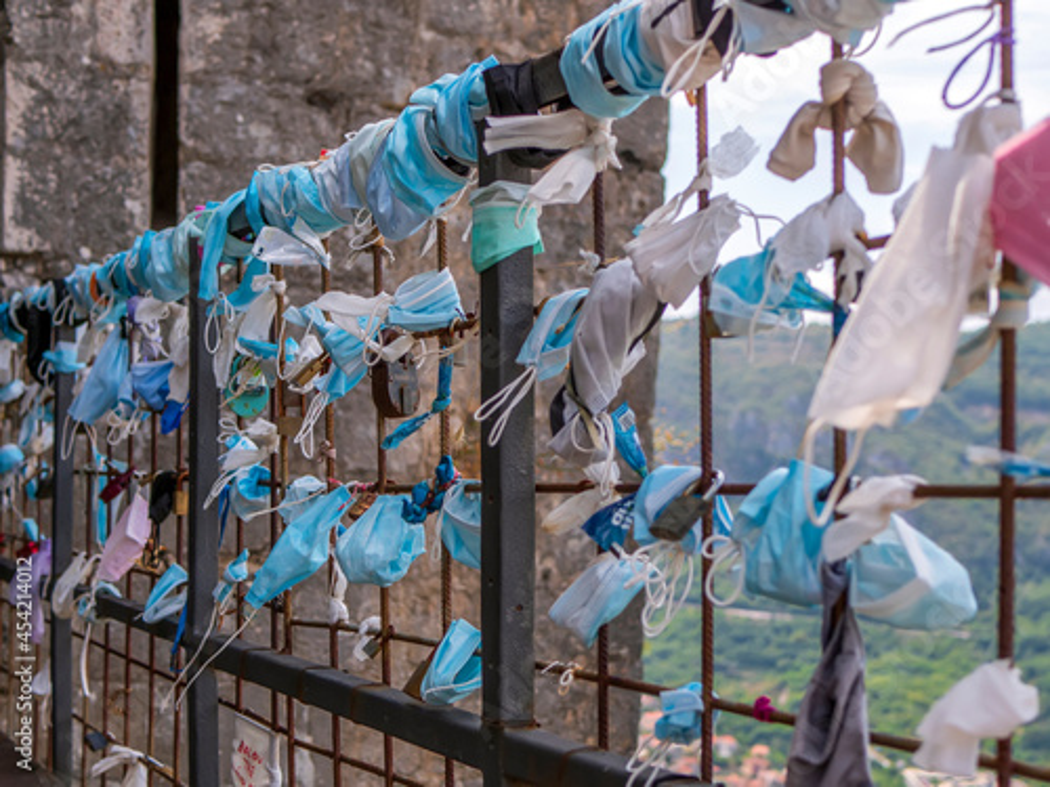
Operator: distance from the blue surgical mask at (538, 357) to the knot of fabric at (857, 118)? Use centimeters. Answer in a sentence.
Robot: The estimated distance from the knot of fabric at (857, 118) to the blue surgical mask at (538, 357) is 29.9 cm.
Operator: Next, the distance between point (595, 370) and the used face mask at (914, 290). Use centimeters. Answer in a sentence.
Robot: Between point (595, 370) and the used face mask at (914, 290), the distance is 30.2 cm.
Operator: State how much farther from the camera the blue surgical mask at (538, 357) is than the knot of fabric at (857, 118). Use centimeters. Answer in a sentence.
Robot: Along the optical axis, the blue surgical mask at (538, 357) is offset behind the knot of fabric at (857, 118) by 20.2 cm.
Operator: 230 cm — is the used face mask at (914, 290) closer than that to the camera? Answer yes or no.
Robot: Yes
